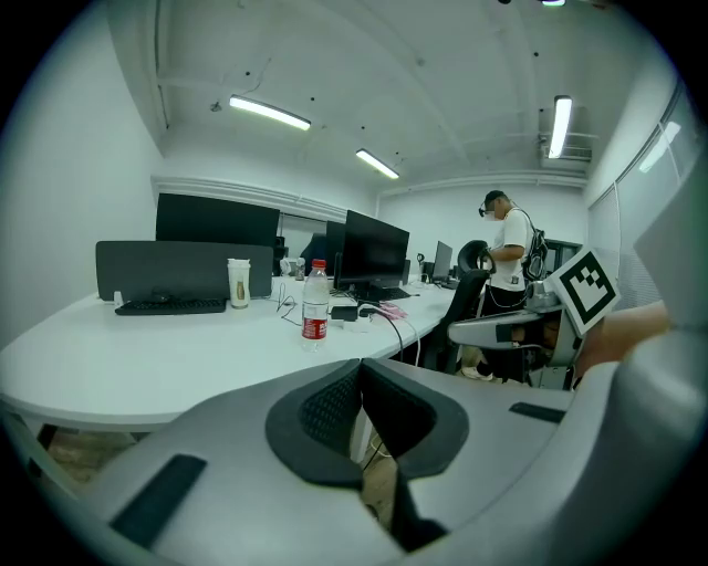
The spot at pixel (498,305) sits 115.7 centimetres from the camera.
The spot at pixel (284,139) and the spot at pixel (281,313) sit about 363.8 centimetres from each other.
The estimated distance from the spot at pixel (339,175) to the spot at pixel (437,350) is 412.4 centimetres.
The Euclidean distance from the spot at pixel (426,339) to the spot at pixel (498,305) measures 92.6 centimetres.
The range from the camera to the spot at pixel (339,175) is 361.9 centimetres.
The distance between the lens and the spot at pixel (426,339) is 78.6 centimetres.
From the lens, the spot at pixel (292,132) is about 236.8 centimetres away.
